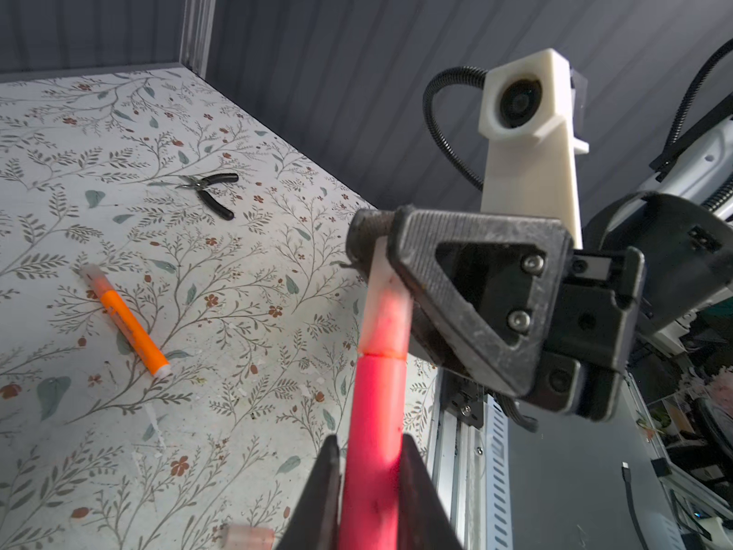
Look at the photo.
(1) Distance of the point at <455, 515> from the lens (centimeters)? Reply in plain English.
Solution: Seen from the camera, the point at <455, 515> lies at a depth of 35.3 cm.
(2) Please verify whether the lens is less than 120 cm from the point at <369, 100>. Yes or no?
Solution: Yes
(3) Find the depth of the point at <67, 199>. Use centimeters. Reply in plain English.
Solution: The point at <67, 199> has a depth from the camera of 35.0 cm.
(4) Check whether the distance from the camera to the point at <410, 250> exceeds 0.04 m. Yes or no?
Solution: Yes
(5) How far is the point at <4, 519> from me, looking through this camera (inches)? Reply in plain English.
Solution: From the lens, the point at <4, 519> is about 7.9 in away.
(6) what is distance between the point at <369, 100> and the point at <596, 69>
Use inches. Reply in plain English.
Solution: Taking depth into account, the point at <369, 100> and the point at <596, 69> are 15.5 in apart.
